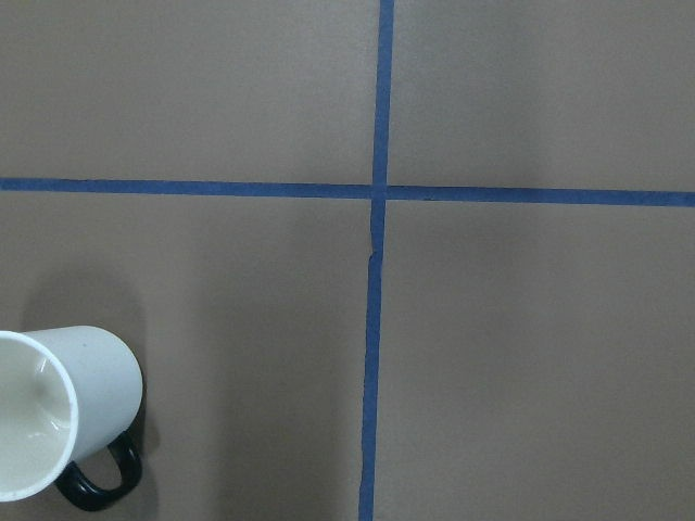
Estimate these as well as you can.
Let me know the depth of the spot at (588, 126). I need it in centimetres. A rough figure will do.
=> The spot at (588, 126) sits about 34 cm away.
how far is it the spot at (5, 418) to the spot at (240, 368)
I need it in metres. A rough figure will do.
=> About 0.16 m, straight-line.
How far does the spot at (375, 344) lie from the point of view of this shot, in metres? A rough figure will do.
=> Somewhere near 0.35 m.
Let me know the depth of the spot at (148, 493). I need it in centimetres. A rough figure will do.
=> About 37 cm from the camera.
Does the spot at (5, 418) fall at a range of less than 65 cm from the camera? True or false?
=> true
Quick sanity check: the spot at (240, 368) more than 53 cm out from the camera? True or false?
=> false
